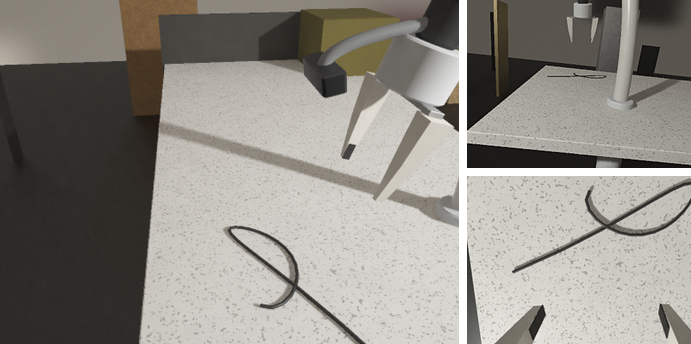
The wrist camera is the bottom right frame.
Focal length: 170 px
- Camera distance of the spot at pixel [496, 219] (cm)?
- It's roughly 31.4cm from the lens.
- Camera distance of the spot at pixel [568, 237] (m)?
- Approximately 0.305m.
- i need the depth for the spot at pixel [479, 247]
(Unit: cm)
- Maybe 32.6cm.
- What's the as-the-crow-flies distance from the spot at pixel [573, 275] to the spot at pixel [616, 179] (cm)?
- About 18.2cm.
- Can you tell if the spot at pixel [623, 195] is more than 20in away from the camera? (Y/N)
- N
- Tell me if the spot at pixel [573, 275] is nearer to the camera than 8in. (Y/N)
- N
